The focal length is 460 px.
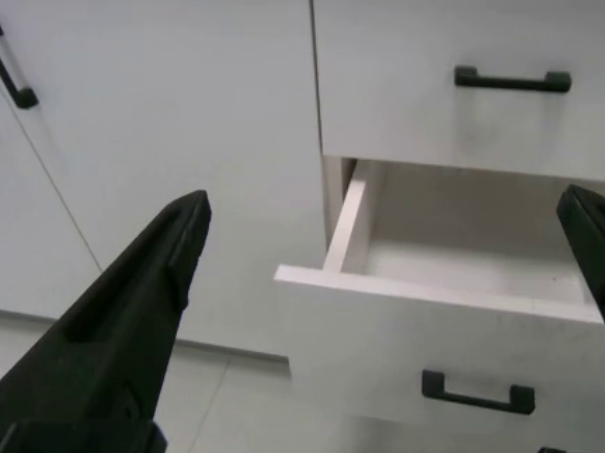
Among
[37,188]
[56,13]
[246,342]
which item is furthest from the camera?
[246,342]

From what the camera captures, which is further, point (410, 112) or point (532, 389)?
point (410, 112)

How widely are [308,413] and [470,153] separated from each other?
0.549 metres

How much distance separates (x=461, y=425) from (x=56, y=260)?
0.654 meters

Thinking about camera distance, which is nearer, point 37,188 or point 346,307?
point 346,307

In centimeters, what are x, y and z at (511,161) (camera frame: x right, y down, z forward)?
(21.7, -6.7, 45.9)

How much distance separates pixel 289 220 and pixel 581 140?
340 millimetres

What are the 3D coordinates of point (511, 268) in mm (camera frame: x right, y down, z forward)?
(279, 56, 590)

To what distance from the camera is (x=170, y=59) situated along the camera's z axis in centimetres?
49.0

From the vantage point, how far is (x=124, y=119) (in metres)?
0.557

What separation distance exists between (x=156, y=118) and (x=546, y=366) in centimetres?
47.5

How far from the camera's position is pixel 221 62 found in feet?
1.561

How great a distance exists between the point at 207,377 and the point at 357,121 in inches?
23.94

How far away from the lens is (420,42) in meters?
0.409

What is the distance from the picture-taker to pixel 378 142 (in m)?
0.485

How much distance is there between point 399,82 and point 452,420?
1.150ft

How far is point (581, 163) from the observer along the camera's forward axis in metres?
0.441

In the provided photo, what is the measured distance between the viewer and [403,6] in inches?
15.47

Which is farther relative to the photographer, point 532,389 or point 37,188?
point 37,188

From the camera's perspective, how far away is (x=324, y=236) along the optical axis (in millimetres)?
591

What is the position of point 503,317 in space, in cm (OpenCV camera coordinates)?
(15.9, 7.2, 35.0)

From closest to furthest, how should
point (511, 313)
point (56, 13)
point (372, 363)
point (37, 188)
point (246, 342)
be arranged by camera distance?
point (511, 313)
point (372, 363)
point (56, 13)
point (37, 188)
point (246, 342)

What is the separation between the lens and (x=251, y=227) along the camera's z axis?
61.7cm
